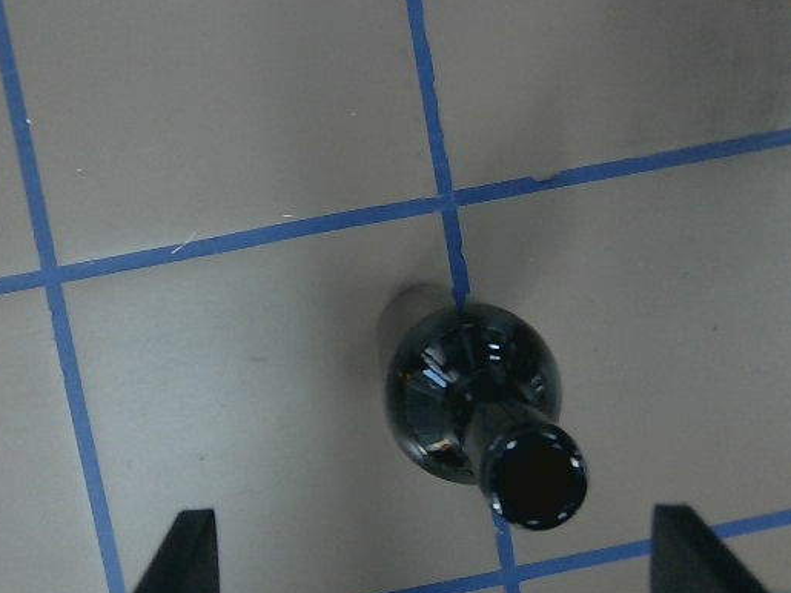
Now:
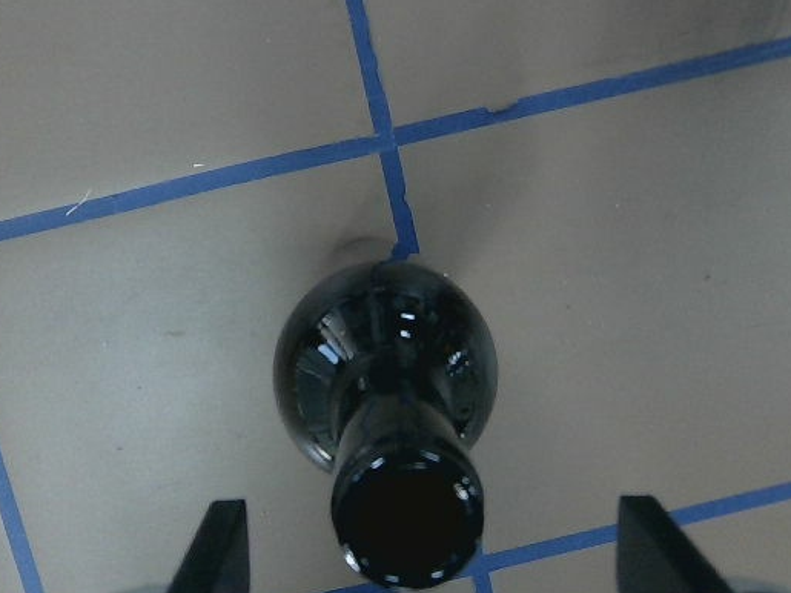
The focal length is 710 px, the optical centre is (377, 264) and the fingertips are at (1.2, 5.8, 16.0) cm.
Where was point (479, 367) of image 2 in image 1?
[550, 388]
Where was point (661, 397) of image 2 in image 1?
[674, 430]
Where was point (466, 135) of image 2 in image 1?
[515, 200]
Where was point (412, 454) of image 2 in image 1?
[536, 435]
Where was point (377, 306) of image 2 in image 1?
[468, 339]
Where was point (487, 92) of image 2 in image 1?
[534, 165]
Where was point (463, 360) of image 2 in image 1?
[540, 380]
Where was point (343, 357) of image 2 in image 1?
[447, 378]
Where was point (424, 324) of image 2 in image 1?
[507, 352]
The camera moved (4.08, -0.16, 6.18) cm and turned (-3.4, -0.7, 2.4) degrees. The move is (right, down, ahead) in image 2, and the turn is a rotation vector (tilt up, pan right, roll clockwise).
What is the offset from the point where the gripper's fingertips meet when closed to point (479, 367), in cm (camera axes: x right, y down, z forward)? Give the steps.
Match in image 1: (550, 388)
Lens distortion: small
Without the rotation = (550, 388) rotated by (3.4, 0.7, -2.4) degrees = (562, 338)
Parallax in x = 562 − 479 = 83 px
Pixels from centre = 562 − 377 = 185 px
Depth = (focal length × move right − pixels from centre × move ahead) / parallax = (710 × 4.08 − 185 × 6.18) / 83 = (2896.8 − 1143.3) / 83 = 1753.5 / 83 = 21.1 cm
Right of the camera = (x − centre x) × depth / focal length = (479 − 377) × 21.1 / 710 = 3.0 cm
Down from the camera = (y − centre y) × depth / focal length = (367 − 264) × 21.1 / 710 = 3.1 cm
From the fingertips = (right, down, depth) − fingertips = (3.0, 3.1, 21.1) − (1.2, 5.8, 16.0) = (1.8, -2.7, 5.1) cm
Between the fingers? no
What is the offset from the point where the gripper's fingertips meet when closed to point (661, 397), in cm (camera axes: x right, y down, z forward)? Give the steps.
Match in image 1: (674, 430)
Lens distortion: small
Without the rotation = (674, 430) rotated by (3.4, 0.7, -2.4) degrees = (687, 374)
Parallax in x = 687 − 661 = 26 px
Pixels from centre = 687 − 377 = 310 px
Depth = (focal length × move right − pixels from centre × move ahead) / parallax = (710 × 4.08 − 310 × 6.18) / 26 = (2896.8 − 1915.8) / 26 = 981 / 26 = 37.7 cm
Right of the camera = (x − centre x) × depth / focal length = (661 − 377) × 37.7 / 710 = 15.1 cm
Down from the camera = (y − centre y) × depth / focal length = (397 − 264) × 37.7 / 710 = 7.1 cm
From the fingertips = (right, down, depth) − fingertips = (15.1, 7.1, 37.7) − (1.2, 5.8, 16.0) = (13.9, 1.3, 21.7) cm
Between the fingers? no
